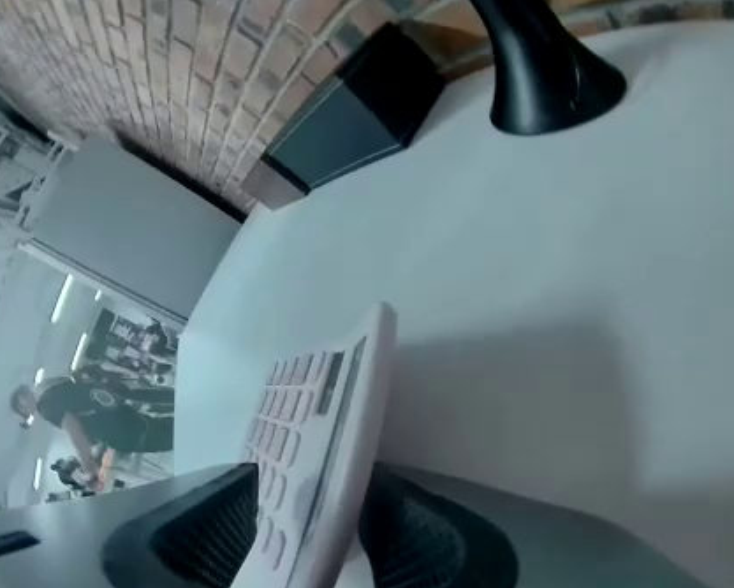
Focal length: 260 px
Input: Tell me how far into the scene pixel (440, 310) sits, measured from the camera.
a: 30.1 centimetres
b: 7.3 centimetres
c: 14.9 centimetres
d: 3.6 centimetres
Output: c
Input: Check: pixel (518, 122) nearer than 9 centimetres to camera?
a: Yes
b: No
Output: b
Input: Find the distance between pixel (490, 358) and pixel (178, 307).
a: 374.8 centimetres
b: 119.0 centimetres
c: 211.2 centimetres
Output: b
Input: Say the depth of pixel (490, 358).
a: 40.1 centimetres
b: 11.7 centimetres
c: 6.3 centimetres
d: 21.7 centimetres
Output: b
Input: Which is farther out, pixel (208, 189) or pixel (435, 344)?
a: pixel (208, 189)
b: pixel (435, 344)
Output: a
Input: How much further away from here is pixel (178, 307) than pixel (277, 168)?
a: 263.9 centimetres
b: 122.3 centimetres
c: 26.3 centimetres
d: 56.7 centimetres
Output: d
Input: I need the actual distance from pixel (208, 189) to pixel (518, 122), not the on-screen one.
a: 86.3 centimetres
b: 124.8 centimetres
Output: b
